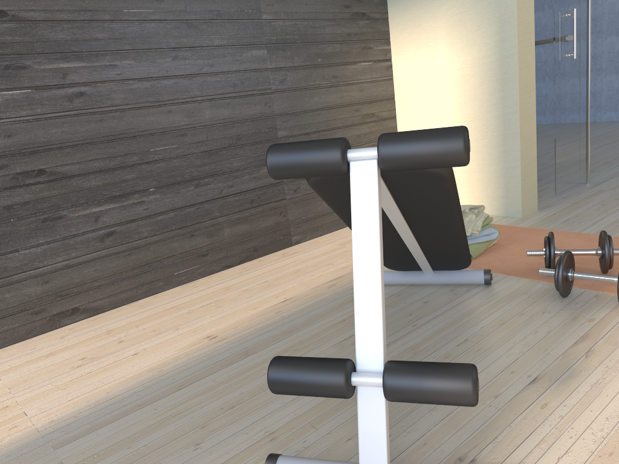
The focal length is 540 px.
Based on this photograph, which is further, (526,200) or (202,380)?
(526,200)

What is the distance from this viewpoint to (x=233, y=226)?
2.88 m

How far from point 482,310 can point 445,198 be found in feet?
2.60

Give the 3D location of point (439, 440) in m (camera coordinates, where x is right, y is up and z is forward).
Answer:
(0.32, -0.51, 1.30)

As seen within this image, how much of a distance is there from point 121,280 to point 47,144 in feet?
2.25

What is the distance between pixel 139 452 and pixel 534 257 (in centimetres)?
188

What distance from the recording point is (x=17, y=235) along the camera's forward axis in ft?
7.18

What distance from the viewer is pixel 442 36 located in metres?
3.25

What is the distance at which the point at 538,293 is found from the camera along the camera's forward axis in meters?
2.08

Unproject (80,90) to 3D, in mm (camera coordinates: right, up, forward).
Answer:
(-977, 605, 2289)

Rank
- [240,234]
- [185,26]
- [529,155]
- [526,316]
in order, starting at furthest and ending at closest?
[529,155] > [240,234] > [185,26] > [526,316]

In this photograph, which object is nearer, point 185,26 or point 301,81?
point 185,26

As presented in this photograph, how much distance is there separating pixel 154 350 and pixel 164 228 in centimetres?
78

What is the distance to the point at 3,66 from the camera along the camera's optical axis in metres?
2.09

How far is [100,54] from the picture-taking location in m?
2.33

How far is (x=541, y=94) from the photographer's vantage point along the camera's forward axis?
12.9 feet

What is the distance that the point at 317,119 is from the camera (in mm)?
3190

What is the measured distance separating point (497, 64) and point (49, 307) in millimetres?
2629

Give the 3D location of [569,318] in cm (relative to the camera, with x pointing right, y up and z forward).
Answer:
(89, -30, 184)

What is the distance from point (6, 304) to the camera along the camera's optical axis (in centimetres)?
219

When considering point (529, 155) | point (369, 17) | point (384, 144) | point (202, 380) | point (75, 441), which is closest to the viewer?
point (384, 144)

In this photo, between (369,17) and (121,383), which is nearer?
(121,383)

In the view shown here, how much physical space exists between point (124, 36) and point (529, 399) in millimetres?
2154
